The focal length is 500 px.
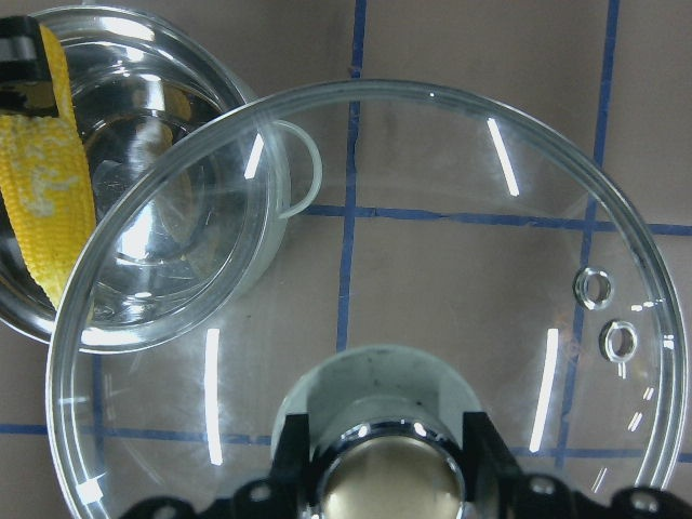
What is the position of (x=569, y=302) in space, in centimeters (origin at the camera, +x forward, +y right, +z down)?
(49.8, 21.6, 4.6)

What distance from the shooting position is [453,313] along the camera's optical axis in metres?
0.50

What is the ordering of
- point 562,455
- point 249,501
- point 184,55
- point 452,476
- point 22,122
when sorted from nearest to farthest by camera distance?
point 249,501 < point 452,476 < point 22,122 < point 184,55 < point 562,455

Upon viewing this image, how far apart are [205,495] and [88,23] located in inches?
15.10

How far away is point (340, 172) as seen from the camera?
478 mm

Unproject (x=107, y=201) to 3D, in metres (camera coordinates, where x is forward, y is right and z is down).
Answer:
(0.435, -0.213, -0.047)

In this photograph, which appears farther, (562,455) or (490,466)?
(562,455)

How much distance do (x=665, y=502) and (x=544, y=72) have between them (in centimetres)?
44.6

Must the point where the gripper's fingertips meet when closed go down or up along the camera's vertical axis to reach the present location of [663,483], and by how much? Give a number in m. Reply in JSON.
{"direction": "down", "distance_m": 0.031}

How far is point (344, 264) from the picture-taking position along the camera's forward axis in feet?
1.60

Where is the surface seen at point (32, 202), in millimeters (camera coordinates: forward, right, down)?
(291, -186, -31)

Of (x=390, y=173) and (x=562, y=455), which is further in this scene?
(x=562, y=455)

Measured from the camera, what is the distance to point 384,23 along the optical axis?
1.513 ft

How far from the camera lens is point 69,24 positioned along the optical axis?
33.6cm

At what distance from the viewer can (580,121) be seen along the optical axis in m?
0.48

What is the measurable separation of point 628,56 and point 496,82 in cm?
12.7

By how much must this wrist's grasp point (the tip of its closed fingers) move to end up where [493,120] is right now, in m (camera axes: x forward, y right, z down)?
(0.024, 0.041, -0.110)

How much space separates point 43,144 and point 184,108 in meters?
0.14

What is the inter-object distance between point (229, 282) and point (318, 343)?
159mm

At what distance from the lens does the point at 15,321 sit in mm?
360

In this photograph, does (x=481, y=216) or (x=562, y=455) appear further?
(x=562, y=455)

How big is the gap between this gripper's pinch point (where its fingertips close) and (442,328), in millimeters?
348

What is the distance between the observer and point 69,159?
297 millimetres

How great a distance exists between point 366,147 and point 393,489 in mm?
380

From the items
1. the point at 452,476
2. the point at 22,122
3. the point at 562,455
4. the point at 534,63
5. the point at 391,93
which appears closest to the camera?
the point at 452,476

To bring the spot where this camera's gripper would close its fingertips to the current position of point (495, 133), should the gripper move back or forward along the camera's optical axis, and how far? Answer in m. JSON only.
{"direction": "forward", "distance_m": 0.028}

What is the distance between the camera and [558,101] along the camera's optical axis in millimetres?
473
